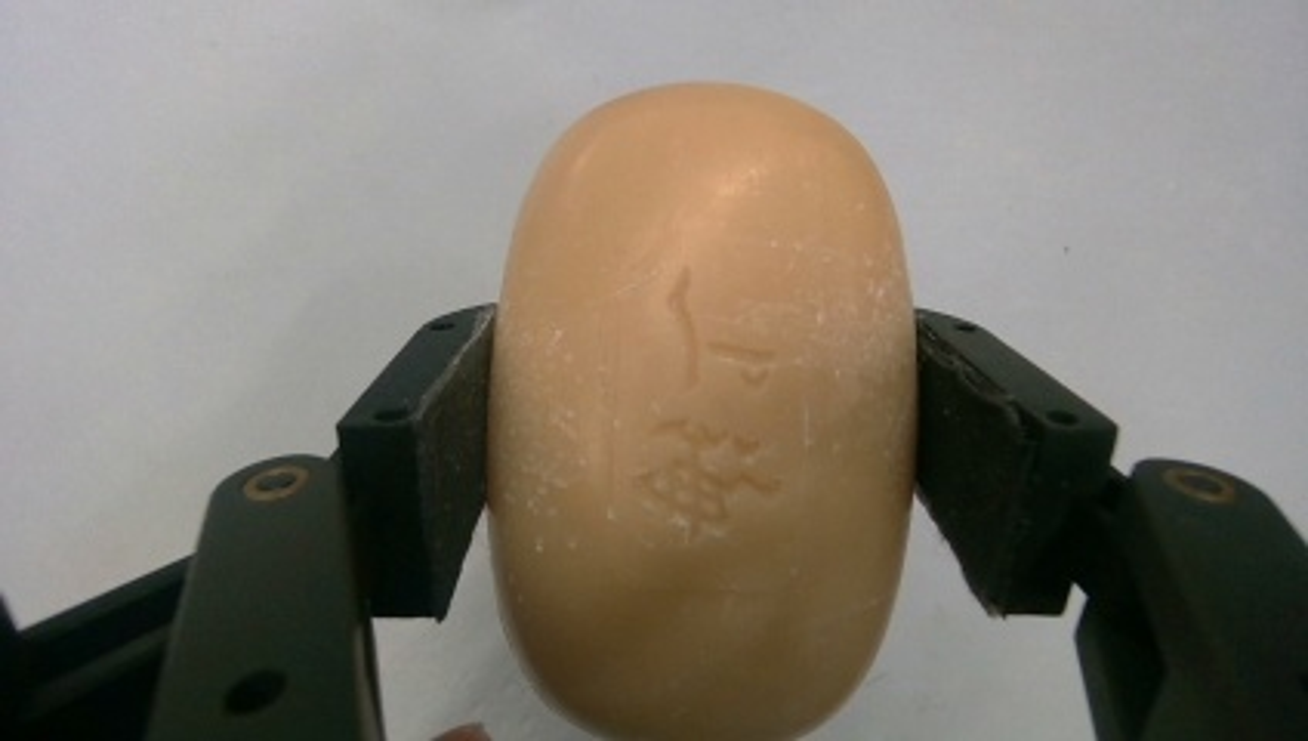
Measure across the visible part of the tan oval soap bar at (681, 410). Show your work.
Real span ≈ 5.8 cm
Opposite edges: (490, 405), (916, 417)
Apparent span = sqrt((916 - 490)^2 + (417 - 405)^2) = 426 px
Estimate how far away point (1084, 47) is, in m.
0.203
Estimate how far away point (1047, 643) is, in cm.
16.9
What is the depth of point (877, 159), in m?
0.191
